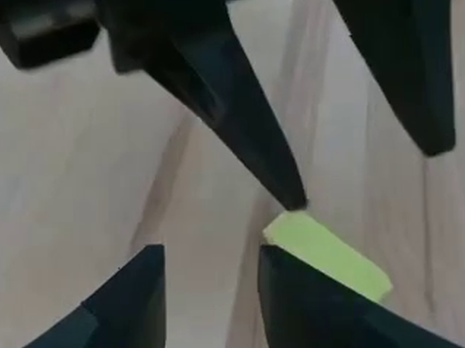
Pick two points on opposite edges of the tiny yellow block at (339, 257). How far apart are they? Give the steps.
Actual size ≈ 5.1 cm
Endpoints: (275, 220), (390, 286)
Size in pixels = √((390 - 275)² + (286 - 220)²) = 133 px
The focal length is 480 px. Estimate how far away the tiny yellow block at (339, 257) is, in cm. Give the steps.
Distance from the camera = focal length × actual size / size in pixels = 480 × 5.1 / 133 = 18.4 cm
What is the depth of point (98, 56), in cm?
28.7
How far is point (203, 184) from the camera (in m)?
0.220
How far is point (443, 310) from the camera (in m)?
0.176
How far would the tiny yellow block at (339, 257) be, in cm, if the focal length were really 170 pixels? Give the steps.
Distance from the camera = focal length × actual size / size in pixels = 170 × 5.1 / 133 = 6.5 cm
